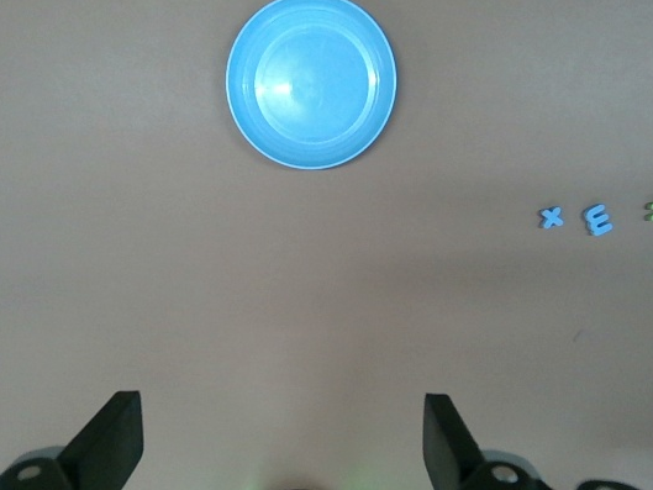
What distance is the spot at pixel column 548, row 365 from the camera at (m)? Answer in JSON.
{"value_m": 0.669}
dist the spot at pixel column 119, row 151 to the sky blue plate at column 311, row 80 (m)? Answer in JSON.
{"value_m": 0.261}
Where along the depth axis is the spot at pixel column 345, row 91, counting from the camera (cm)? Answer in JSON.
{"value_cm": 57.7}
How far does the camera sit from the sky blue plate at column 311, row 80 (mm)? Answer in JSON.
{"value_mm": 575}
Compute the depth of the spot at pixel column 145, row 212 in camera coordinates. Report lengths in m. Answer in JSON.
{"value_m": 0.620}
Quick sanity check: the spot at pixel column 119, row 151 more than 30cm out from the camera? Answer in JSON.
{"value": true}
